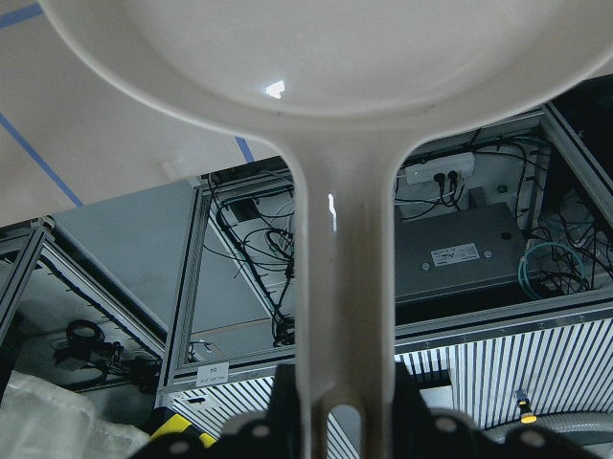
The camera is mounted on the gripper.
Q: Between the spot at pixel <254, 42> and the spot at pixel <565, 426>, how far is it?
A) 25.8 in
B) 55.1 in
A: B
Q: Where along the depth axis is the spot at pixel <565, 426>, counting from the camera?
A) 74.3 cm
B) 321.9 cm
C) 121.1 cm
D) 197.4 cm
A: C
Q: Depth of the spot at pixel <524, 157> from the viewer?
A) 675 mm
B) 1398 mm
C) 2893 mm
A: B
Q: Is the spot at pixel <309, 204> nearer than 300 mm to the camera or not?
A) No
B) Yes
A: B
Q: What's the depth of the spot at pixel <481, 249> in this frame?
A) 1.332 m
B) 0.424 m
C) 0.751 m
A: A
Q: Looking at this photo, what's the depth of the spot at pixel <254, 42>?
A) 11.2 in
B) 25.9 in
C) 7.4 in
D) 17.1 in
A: C
